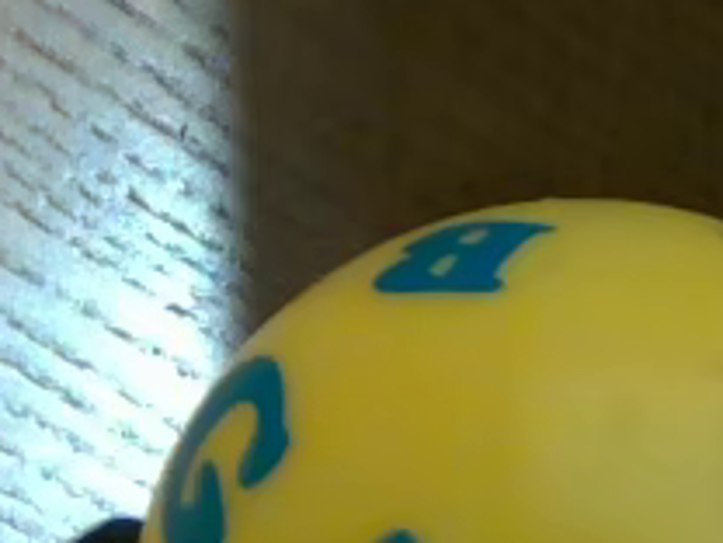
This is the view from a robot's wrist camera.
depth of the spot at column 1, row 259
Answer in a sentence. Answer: The scene depth at the spot at column 1, row 259 is 12.2 cm.
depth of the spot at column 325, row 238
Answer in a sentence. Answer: The scene depth at the spot at column 325, row 238 is 11.6 cm.
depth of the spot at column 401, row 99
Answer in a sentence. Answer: The scene depth at the spot at column 401, row 99 is 11.0 cm.
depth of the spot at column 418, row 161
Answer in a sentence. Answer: The scene depth at the spot at column 418, row 161 is 11.2 cm.
